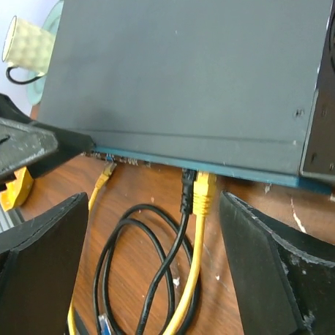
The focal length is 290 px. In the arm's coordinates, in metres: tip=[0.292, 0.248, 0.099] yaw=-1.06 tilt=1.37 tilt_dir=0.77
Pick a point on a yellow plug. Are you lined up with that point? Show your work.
Yellow plug: at (205, 189)
Spot straight below the gripper: (201, 208)
Error right in the picture ≈ -0.006 m
Error up in the picture ≈ 0.015 m
Picture right, in the arm's axes = (cos(yaw), sin(yaw)) = (cos(-1.06), sin(-1.06)) = (0.489, -0.872)
Picture up, in the arm's axes = (-sin(yaw), cos(yaw)) = (0.872, 0.489)
Move = error right * picture right + error up * picture up = -0.006 * (0.489, -0.872) + 0.015 * (0.872, 0.489) = (0.010, 0.013) m
Goal = tip + move = (0.292, 0.248) + (0.010, 0.013) = (0.302, 0.261) m
Length of the move = sqrt(0.010^2 + 0.013^2) = 0.016 m
Lined up (within 0.02 m)? 0.016 < 0.02, so yes
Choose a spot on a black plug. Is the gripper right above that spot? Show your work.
Black plug: at (189, 185)
Spot straight below the gripper: (201, 208)
Error right in the picture ≈ -0.021 m
Error up in the picture ≈ 0.021 m
Picture right, in the arm's axes = (cos(yaw), sin(yaw)) = (cos(-1.06), sin(-1.06)) = (0.489, -0.872)
Picture up, in the arm's axes = (-sin(yaw), cos(yaw)) = (0.872, 0.489)
Move = error right * picture right + error up * picture up = -0.021 * (0.489, -0.872) + 0.021 * (0.872, 0.489) = (0.008, 0.029) m
Goal = tip + move = (0.292, 0.248) + (0.008, 0.029) = (0.300, 0.277) m
Length of the move = sqrt(0.008^2 + 0.029^2) = 0.030 m
Lined up (within 0.02 m)? 0.030 >= 0.02, so no
